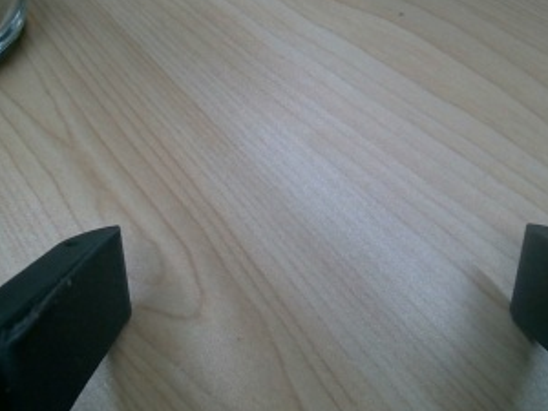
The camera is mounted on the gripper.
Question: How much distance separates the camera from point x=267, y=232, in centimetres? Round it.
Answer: 14 cm

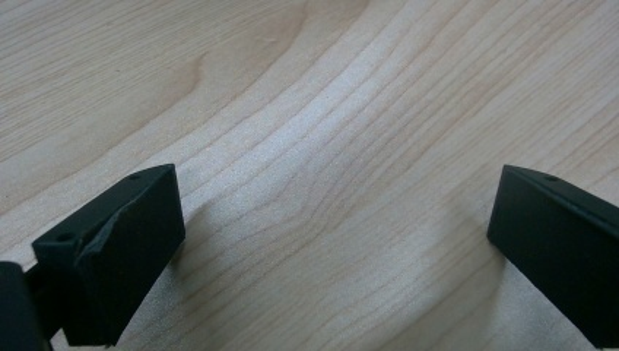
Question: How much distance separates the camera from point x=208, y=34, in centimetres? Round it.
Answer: 13 cm

